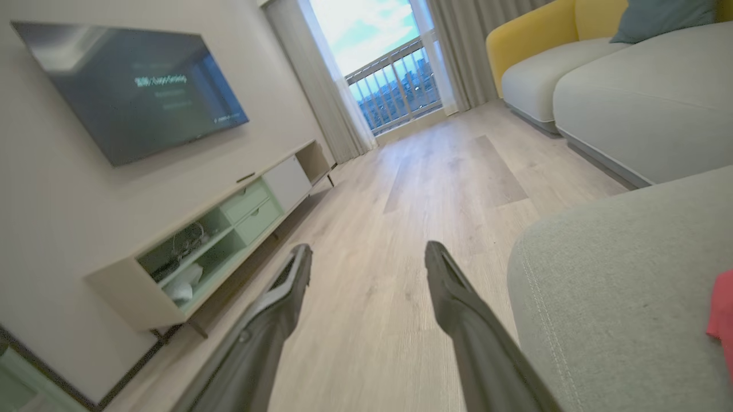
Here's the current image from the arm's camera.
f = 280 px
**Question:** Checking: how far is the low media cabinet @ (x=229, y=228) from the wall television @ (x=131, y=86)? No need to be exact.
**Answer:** 1.0 m

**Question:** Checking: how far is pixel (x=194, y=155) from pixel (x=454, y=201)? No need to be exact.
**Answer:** 1.8 m

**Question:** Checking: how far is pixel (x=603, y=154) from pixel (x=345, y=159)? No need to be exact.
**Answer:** 3.2 m

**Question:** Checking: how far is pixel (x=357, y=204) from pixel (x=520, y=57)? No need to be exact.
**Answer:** 1.9 m

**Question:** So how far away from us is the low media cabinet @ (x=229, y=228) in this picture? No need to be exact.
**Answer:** 1.6 m

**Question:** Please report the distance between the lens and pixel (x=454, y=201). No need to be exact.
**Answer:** 1.4 m

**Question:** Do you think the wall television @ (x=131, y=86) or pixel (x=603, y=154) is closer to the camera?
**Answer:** pixel (x=603, y=154)

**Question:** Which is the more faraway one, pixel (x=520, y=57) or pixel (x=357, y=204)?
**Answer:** pixel (x=520, y=57)

